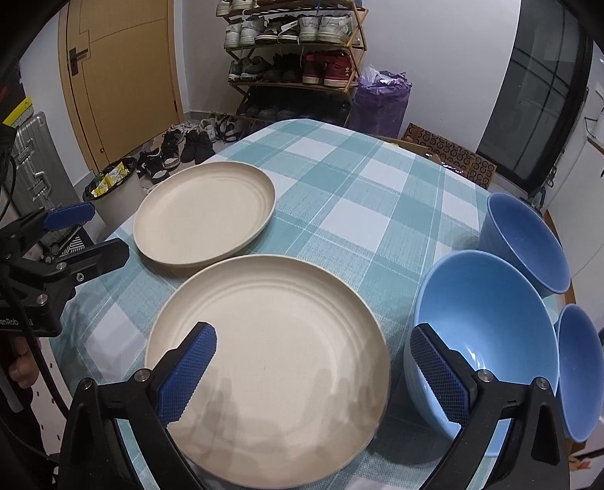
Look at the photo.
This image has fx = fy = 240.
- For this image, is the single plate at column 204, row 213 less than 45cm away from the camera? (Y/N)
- Y
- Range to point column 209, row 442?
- ~12.7cm
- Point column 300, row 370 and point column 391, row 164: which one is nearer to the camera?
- Point column 300, row 370
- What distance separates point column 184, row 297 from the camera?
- ~19.5cm
